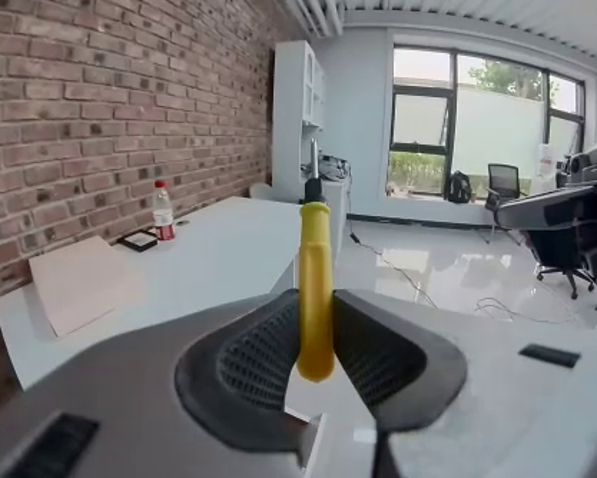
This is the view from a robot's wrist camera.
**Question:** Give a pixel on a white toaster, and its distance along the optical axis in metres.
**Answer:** Not visible

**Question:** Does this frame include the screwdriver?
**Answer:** Yes

